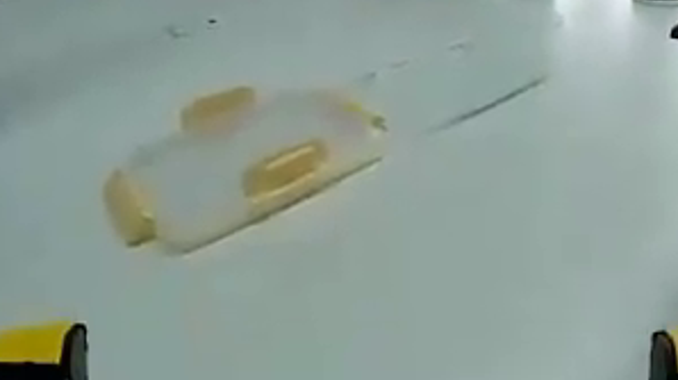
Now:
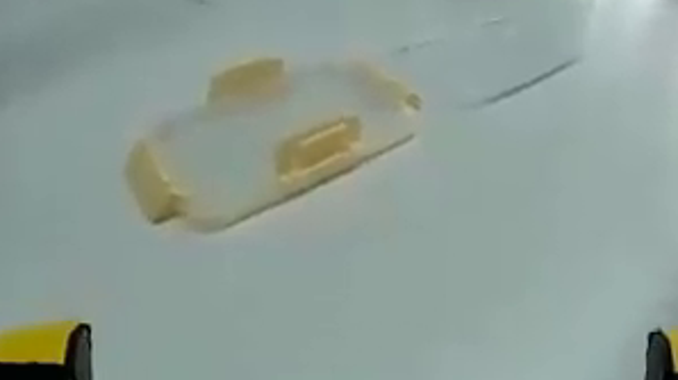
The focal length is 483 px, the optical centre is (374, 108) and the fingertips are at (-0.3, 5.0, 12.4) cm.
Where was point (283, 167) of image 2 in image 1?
[252, 189]
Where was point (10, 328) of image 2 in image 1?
[5, 329]
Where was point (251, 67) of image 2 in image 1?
[223, 95]
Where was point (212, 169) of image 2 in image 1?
[184, 193]
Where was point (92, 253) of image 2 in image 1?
[73, 274]
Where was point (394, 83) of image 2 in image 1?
[361, 106]
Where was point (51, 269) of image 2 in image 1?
[35, 289]
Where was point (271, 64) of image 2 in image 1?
[242, 92]
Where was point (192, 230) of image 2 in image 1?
[165, 252]
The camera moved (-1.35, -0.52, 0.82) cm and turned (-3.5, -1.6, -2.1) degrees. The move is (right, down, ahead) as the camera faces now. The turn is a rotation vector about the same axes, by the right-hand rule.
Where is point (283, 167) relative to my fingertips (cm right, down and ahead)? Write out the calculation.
Match in image 1: (252, 189)
Lens distortion: too large to triangulate
Depth ≈ 26.9 cm
Right of the camera = (x - centre x) * depth / focal length = (283 - 374) * 26.9 / 483 = -5.1 cm
Down from the camera = (y - centre y) * depth / focal length = (167 - 108) * 26.9 / 483 = 3.3 cm
Offset = (right, down, depth) - fingertips = (-5.1, 3.3, 26.9) - (-0.3, 5.0, 12.4) = (-4.8, -1.7, 14.5) cm
Would closing now pinch that exact spot? no
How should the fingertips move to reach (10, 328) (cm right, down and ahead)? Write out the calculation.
Match in image 1: (5, 329)
Lens distortion: too large to triangulate
Depth ≈ 17.5 cm
Right of the camera ≈ -18.7 cm
Down from the camera ≈ 11.3 cm
Offset = (right, down, depth) - fingertips = (-18.7, 11.3, 17.5) - (-0.3, 5.0, 12.4) = (-18.4, 6.3, 5.1) cm
Would closing now pinch that exact spot? no
